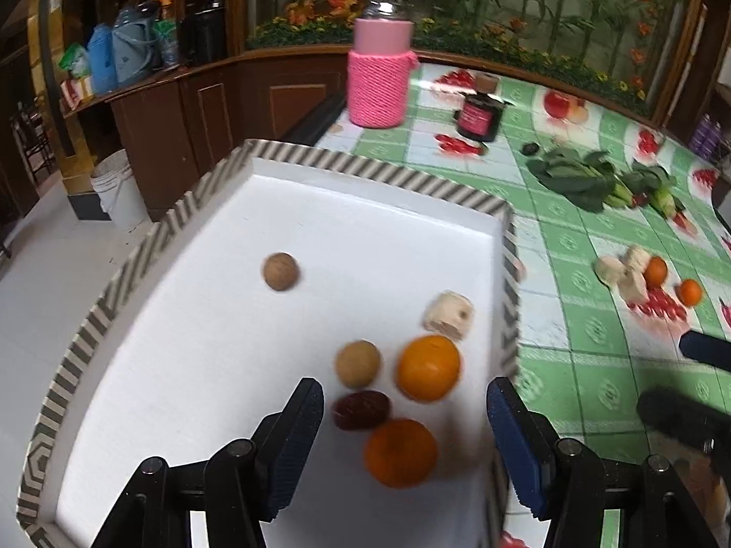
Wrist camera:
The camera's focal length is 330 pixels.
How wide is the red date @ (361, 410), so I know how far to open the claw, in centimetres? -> 2.8
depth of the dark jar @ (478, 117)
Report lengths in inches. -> 14.1
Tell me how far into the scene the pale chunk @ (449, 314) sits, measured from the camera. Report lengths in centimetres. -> 17.3
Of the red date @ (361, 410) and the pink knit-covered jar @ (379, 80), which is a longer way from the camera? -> pink knit-covered jar
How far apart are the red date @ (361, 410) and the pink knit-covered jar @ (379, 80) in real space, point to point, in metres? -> 0.354
